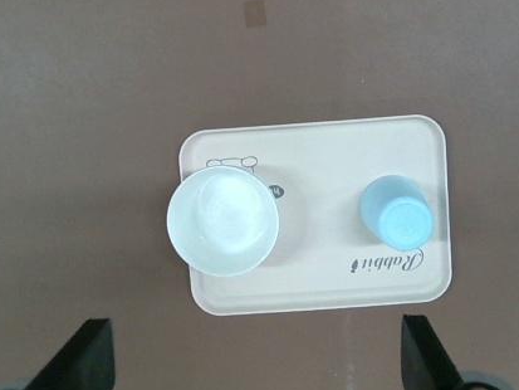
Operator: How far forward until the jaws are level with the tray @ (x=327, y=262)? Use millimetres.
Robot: ~402 mm
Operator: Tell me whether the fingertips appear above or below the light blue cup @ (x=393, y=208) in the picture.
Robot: below
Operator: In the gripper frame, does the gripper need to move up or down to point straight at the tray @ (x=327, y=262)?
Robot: down
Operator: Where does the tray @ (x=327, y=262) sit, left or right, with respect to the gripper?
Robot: right
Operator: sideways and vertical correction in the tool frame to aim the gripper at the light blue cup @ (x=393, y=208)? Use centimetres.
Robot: 11.2 cm right and 3.1 cm down
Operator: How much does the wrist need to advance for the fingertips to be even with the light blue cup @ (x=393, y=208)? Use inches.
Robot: ~12.4 in
